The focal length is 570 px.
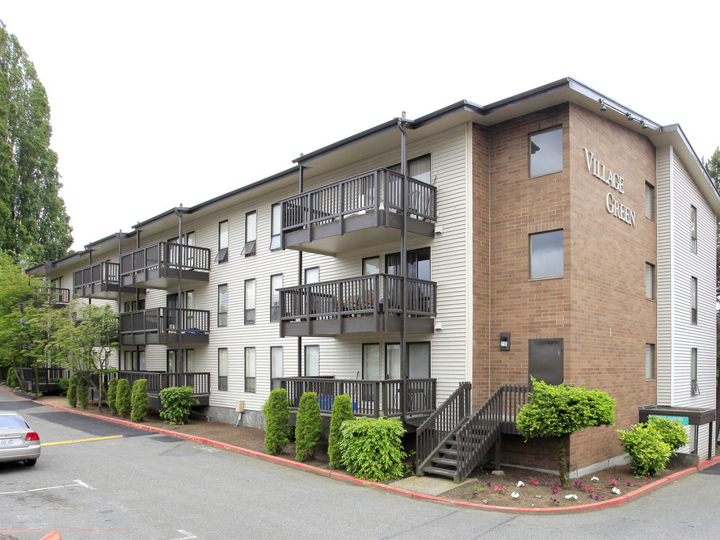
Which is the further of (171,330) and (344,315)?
(171,330)

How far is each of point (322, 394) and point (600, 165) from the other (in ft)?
32.7

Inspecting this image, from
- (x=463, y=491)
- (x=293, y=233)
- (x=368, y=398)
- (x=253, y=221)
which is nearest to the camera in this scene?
(x=463, y=491)

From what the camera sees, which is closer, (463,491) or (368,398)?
(463,491)

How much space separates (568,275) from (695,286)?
10148 millimetres

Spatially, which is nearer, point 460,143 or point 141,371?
point 460,143

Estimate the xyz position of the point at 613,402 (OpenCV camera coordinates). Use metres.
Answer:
(5.56, 2.91, 12.36)

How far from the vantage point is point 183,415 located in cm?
2243

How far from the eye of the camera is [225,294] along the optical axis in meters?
24.6

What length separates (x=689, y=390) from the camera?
1933 centimetres

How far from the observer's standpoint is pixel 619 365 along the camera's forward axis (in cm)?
1571

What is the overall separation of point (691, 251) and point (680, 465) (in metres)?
8.08

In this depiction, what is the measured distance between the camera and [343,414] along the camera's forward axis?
1431cm

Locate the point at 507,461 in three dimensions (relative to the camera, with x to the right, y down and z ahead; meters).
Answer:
(3.75, 4.85, 14.37)

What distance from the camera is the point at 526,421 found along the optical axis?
12.1 meters

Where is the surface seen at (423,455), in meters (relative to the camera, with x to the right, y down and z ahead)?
(1.55, 4.50, 13.80)

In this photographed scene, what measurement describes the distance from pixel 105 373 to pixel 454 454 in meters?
21.0

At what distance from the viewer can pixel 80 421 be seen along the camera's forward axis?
2392cm

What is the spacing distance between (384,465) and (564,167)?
8559 millimetres

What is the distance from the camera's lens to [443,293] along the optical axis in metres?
15.5

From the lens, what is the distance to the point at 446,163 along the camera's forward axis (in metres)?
15.8

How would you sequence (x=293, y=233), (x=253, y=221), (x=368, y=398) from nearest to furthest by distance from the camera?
(x=368, y=398)
(x=293, y=233)
(x=253, y=221)

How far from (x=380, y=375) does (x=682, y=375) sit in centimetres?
1035
